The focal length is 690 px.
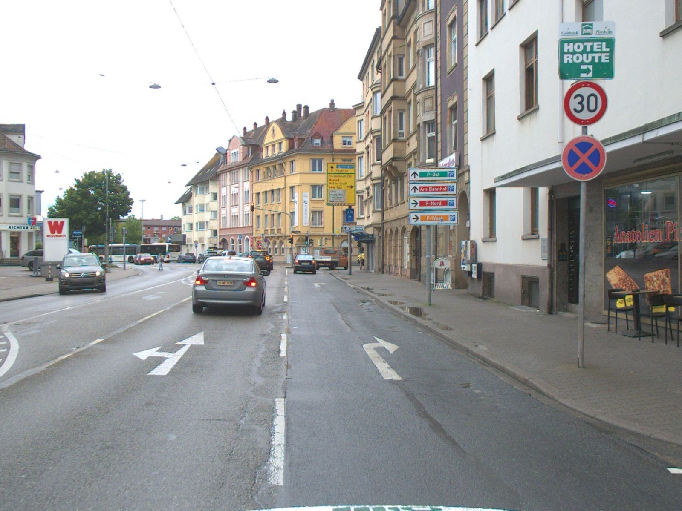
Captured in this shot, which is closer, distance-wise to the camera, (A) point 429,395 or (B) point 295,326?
(A) point 429,395

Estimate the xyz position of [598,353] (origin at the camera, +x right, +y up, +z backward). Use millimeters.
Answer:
(3813, -1387, -10126)

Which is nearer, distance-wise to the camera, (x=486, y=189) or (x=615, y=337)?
(x=615, y=337)

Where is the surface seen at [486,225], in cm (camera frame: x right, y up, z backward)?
(494, 100, -2333)

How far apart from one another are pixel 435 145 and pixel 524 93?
1097 cm

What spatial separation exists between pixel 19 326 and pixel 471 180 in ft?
52.3

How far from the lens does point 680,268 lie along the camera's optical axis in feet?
37.6

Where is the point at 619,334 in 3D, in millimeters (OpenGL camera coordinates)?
(4851, -1319, -11941)

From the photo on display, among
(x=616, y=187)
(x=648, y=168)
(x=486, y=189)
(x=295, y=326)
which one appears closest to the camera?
(x=648, y=168)

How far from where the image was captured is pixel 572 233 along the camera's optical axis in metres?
16.7

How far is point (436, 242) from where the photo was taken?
99.6ft

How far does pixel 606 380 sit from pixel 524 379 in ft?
3.55

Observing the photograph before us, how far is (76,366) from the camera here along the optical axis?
30.3ft

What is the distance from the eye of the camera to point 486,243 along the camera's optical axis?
908 inches

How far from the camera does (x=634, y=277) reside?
13052 millimetres

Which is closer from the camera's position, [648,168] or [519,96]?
[648,168]

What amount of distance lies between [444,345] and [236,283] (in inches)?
234

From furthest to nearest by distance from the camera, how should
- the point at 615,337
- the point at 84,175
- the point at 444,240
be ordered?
the point at 84,175, the point at 444,240, the point at 615,337

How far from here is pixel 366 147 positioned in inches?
2293

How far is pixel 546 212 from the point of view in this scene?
17.6 metres

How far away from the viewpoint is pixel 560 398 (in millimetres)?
7988

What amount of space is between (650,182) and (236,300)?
9274mm

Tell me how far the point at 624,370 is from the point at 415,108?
28974 millimetres
